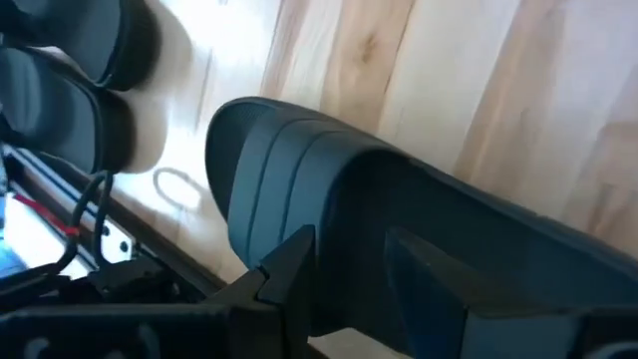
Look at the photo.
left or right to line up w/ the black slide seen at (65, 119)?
Left

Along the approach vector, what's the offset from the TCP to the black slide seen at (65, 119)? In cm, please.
About 19.9 cm

